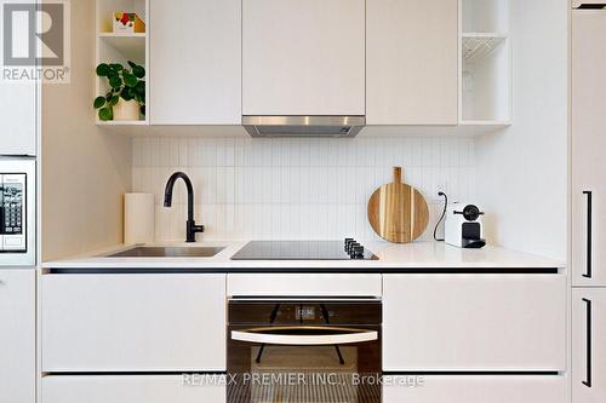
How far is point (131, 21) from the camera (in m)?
1.726
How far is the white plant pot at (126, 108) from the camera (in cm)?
173.2
